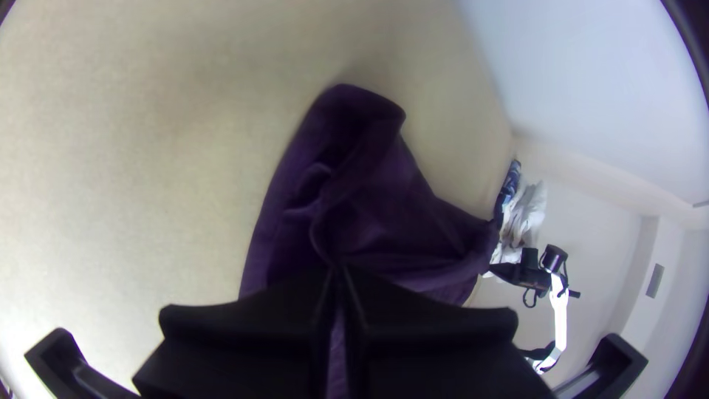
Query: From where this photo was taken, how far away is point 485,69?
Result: The depth is 320mm.
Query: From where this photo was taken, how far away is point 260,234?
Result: The depth is 131mm.
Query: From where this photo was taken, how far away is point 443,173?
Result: The depth is 277mm.
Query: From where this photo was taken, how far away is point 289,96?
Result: The depth is 121mm.
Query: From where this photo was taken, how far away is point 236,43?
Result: The depth is 92mm.
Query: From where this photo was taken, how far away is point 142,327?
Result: The depth is 94mm.
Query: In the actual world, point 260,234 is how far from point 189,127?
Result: I'd say 66mm.
